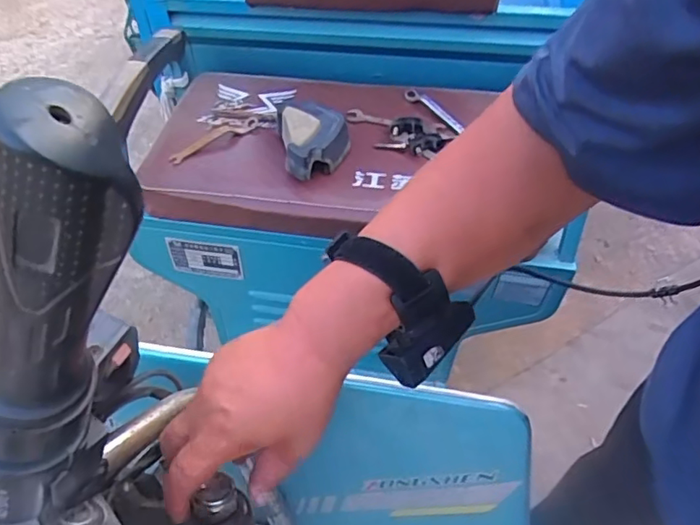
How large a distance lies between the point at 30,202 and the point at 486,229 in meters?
0.279

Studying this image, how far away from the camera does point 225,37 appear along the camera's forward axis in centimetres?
99.8

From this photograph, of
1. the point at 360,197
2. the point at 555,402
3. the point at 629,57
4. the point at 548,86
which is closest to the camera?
the point at 629,57

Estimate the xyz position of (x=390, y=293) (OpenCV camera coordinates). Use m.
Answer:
(0.025, 0.020, 0.354)

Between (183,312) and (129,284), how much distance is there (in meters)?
0.167

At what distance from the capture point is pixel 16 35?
2.216 m

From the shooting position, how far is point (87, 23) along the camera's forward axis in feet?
7.472

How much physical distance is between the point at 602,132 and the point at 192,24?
0.864 m

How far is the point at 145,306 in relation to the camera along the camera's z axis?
1428 millimetres

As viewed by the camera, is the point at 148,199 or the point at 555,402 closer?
the point at 148,199

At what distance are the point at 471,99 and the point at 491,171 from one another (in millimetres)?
642

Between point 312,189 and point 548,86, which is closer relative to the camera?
point 548,86

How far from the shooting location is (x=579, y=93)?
297mm

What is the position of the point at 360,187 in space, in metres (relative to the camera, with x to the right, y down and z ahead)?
(0.014, -0.107, 0.816)

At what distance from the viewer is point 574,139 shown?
314 millimetres

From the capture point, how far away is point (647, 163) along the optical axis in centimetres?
30.4

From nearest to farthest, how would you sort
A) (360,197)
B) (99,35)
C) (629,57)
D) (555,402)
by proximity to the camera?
1. (629,57)
2. (360,197)
3. (555,402)
4. (99,35)

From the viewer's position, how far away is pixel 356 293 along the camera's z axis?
0.352m

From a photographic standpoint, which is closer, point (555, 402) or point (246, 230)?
point (246, 230)

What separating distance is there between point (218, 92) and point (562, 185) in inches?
28.68

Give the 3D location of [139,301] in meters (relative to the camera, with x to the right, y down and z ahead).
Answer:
(-0.553, 0.104, 1.432)

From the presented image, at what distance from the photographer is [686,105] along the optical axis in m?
0.265

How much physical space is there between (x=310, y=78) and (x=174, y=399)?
75.4 centimetres
